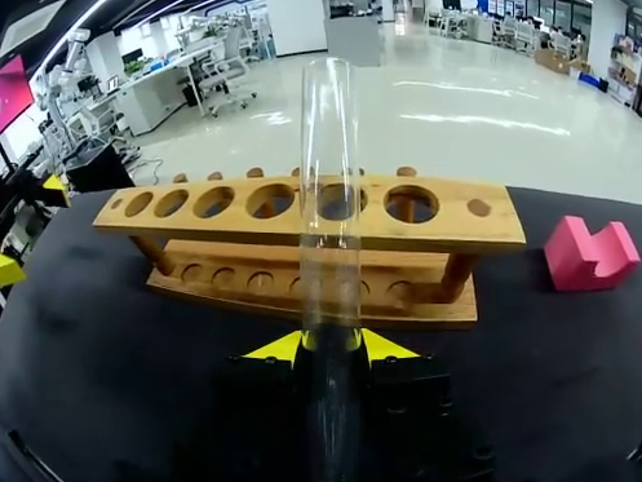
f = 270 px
i need the depth for pixel (353, 199)
In millimetres, please.
Answer:
approx. 92 mm
Is pixel (177, 301) nearer to the camera than pixel (314, 324), or the other way round?
Answer:
pixel (314, 324)
From where the camera stands, is pixel (393, 113) or pixel (154, 317) closer?
Answer:
pixel (154, 317)
What's the z-distance of pixel (255, 282) from the camera in millimetres?
Answer:
approx. 177 mm
Where along the depth axis is pixel (371, 133), counting from the camera in millimetres?
Answer:
approx. 1898 mm
Not the pixel distance, the real one: how far is pixel (371, 133) from pixel (353, 199) in millimetres?
Answer:
approx. 2001 mm
